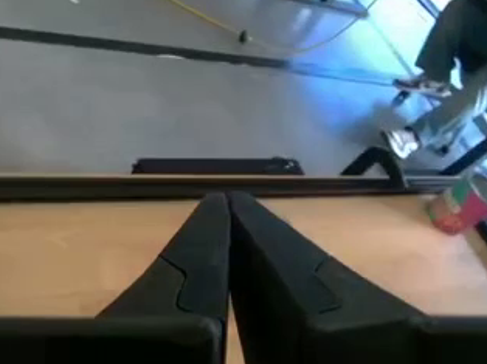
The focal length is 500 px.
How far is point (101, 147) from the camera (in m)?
1.678
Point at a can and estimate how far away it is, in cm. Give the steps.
Position in the image: (470, 200)
Edges: (453, 185), (476, 223)
Size in the image = sqrt((476 - 453)**2 + (223 - 185)**2) = 44 px
True size ~ 6.3 cm
Depth = focal length * true size / size in the image = 500 * 6.3 / 44 = 71.6 cm
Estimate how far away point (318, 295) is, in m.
0.063
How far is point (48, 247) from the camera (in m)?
0.491
